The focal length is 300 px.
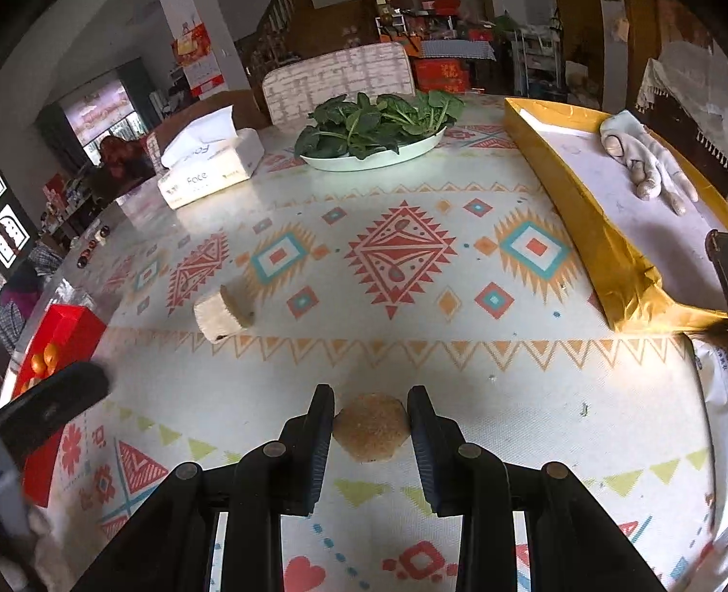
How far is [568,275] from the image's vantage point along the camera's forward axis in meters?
0.150

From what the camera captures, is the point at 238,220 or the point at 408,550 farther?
the point at 238,220

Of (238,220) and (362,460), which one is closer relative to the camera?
(362,460)

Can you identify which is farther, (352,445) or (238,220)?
(238,220)

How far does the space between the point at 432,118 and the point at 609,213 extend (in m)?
0.189

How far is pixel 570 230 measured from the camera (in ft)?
0.554

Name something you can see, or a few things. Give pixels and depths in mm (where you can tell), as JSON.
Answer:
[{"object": "gold tray", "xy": [589, 210], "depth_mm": 129}, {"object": "pale glove", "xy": [647, 162]}, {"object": "white tissue box", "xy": [208, 169], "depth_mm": 323}]

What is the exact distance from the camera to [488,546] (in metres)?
0.038

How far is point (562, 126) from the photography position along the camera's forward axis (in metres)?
0.273

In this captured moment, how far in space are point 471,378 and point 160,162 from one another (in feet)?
3.787

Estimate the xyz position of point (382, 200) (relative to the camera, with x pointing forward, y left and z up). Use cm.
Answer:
(23.7, -1.5, 7.9)

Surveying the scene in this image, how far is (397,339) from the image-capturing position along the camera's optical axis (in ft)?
0.493

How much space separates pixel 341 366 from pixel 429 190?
16.5cm

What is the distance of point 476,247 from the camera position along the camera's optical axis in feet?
0.594

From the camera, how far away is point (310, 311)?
0.578 feet

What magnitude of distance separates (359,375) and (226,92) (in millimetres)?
943

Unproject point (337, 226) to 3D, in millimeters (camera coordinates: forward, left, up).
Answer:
(227, 21, 55)

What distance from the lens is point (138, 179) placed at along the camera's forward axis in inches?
101.17
